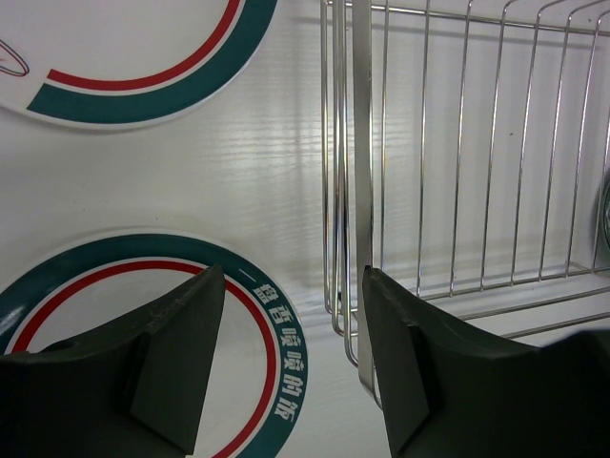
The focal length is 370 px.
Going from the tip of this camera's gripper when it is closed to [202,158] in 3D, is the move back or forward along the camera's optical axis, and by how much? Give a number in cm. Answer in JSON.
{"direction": "forward", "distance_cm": 8.2}

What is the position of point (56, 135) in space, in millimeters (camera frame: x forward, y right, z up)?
(205, -140, 52)

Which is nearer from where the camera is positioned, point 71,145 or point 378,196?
point 71,145

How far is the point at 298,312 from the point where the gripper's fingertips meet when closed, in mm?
126

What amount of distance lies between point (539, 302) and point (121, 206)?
1.154 ft

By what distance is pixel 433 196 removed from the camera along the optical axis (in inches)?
11.30

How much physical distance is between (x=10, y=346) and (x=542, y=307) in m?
0.408

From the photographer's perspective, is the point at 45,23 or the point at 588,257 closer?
the point at 45,23

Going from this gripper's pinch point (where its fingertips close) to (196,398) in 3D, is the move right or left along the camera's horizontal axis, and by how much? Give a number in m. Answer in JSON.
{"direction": "left", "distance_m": 0.026}

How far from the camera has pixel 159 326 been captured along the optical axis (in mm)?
87

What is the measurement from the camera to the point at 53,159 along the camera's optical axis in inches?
8.12

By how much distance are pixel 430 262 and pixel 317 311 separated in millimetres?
99

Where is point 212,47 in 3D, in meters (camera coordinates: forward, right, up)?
(0.220, -0.057, 0.108)

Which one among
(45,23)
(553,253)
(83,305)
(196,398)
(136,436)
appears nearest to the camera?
(136,436)

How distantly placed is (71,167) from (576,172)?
391 millimetres

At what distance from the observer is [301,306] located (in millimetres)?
268

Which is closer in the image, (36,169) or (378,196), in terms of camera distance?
(36,169)

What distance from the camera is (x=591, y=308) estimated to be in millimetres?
365

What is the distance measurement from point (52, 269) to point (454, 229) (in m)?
0.277

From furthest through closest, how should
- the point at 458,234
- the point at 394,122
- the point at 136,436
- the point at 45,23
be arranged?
the point at 458,234 → the point at 394,122 → the point at 45,23 → the point at 136,436

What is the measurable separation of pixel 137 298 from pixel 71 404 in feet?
0.626

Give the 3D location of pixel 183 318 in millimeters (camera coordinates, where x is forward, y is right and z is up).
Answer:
(98, -33, -23)

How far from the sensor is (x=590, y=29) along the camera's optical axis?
0.309 meters

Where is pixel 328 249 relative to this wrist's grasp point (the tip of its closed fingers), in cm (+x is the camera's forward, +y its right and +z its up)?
(11.7, 2.1, 0.4)

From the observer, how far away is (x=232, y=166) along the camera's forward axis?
237 mm

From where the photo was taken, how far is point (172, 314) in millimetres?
95

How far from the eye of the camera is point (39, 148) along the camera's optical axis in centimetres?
20.3
